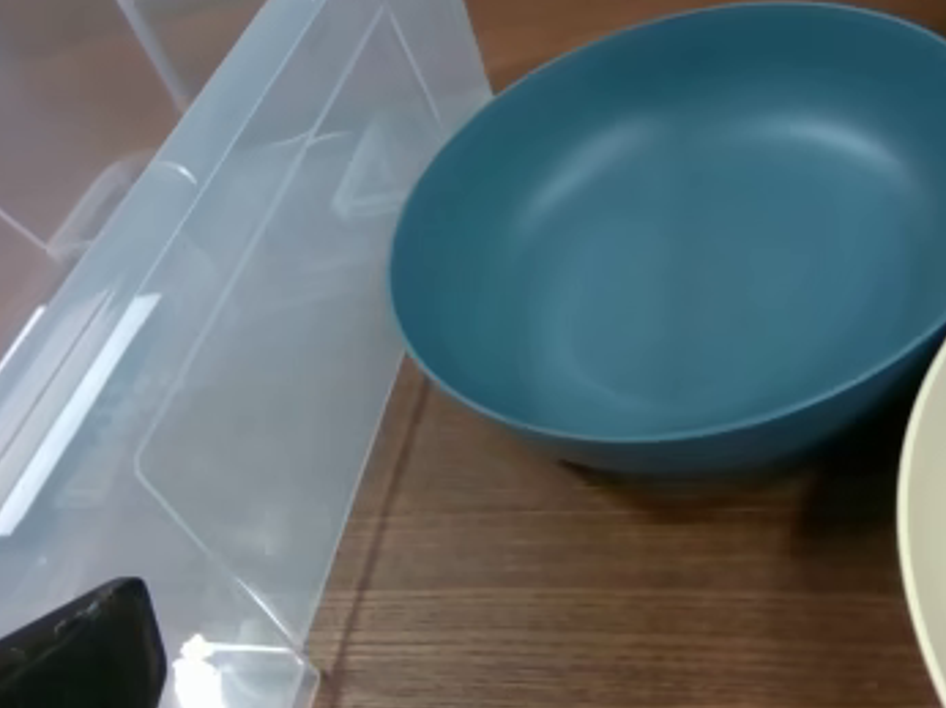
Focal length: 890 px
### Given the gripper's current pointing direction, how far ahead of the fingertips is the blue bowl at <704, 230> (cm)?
The approach-axis offset between the TCP and the blue bowl at <704, 230> is 24.3 cm.

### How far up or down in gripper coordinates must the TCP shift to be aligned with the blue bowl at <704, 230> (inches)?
The up/down offset of the blue bowl at <704, 230> from the tool axis, in the end effector's frame, is 1.7 in down.

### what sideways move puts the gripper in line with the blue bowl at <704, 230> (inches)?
In the left-right direction, the blue bowl at <704, 230> is displaced from the claw by 1.4 in right.

